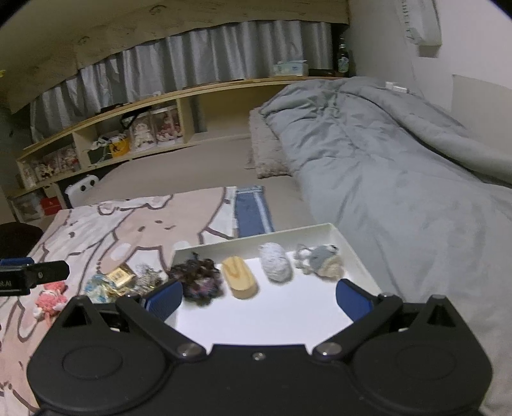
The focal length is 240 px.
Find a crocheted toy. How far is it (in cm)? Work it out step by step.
Position in the image: (322, 260)
Endpoints: (318, 246), (318, 275)
Span in pixels = 275 - 246 = 29 px
Physical span ≈ 5.0 cm
Distance from the camera = focal length * physical span / span in pixels = 240 * 5.0 / 29 = 41.4 cm
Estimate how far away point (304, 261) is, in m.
0.430
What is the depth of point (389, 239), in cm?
33.0
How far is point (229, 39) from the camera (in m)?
1.089
